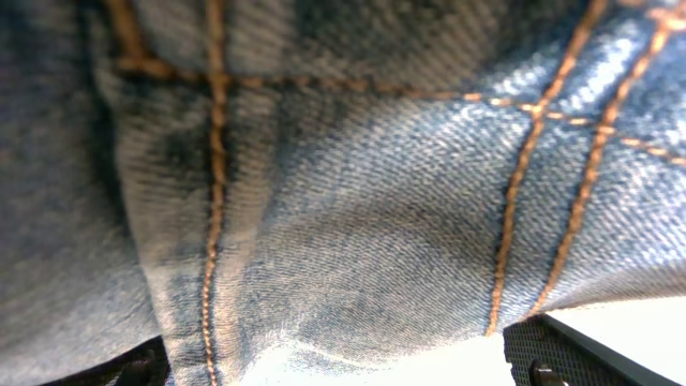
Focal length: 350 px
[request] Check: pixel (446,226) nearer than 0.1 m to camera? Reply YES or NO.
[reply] YES
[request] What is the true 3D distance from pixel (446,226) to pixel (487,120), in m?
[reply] 0.024 m
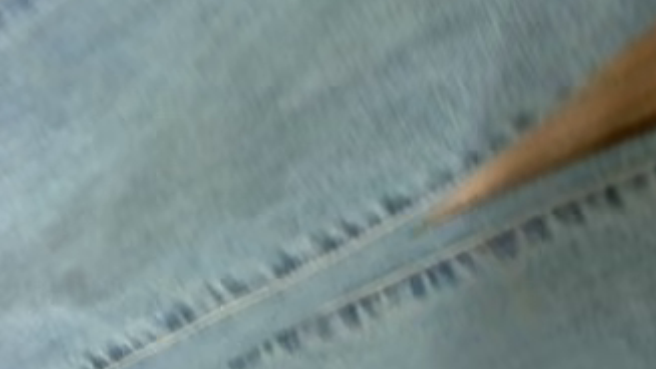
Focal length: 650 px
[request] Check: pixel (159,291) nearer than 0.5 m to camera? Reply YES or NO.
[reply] YES
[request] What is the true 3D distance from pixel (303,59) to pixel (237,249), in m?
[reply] 0.075 m
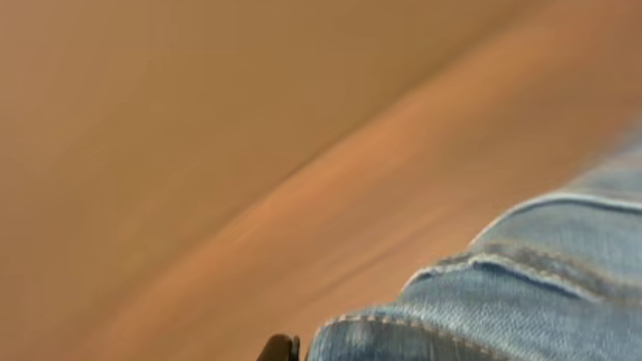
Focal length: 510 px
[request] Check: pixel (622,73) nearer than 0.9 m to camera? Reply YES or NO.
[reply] YES
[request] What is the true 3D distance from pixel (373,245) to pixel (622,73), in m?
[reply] 0.302 m
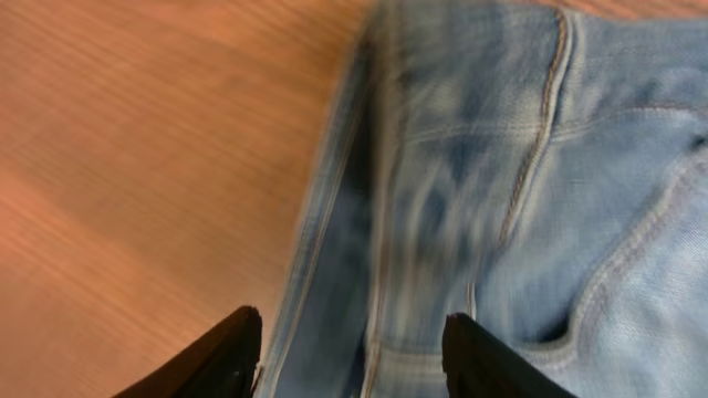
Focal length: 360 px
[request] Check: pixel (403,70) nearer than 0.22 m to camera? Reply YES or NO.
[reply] YES
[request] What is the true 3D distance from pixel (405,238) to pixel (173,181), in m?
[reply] 0.105 m
